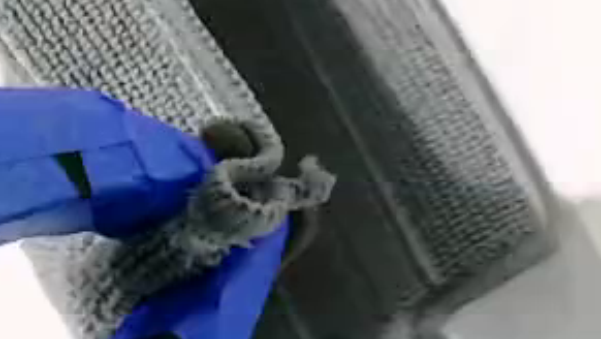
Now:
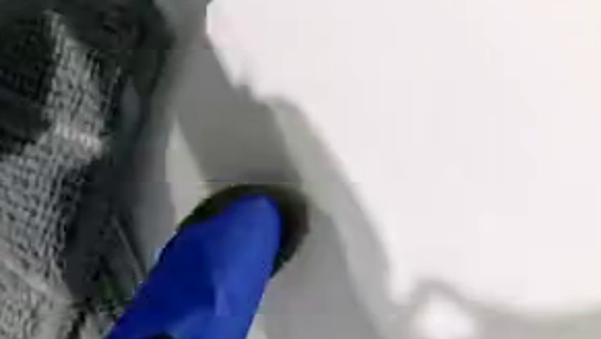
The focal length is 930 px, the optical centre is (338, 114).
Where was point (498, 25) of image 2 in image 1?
out of view
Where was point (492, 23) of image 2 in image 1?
out of view
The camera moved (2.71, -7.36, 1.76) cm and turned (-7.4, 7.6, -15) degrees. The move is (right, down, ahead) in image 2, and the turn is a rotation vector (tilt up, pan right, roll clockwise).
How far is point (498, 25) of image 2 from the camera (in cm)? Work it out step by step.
In image 1: out of view, so can't triangulate
Estimated depth ≈ 12.2 cm
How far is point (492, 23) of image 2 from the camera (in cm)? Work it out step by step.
In image 1: out of view, so can't triangulate
Estimated depth ≈ 12.2 cm
